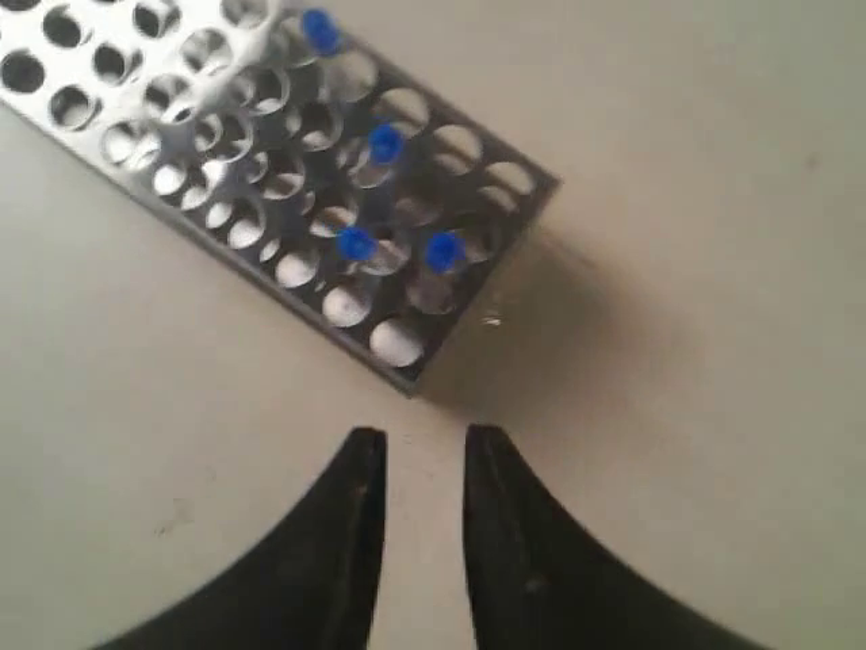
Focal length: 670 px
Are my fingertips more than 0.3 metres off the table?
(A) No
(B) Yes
A
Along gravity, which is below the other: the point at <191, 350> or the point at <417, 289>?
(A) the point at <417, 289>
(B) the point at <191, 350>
B
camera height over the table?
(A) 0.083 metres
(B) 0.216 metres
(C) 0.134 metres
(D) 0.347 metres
D
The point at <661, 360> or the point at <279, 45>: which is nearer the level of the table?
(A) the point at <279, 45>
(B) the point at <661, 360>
B
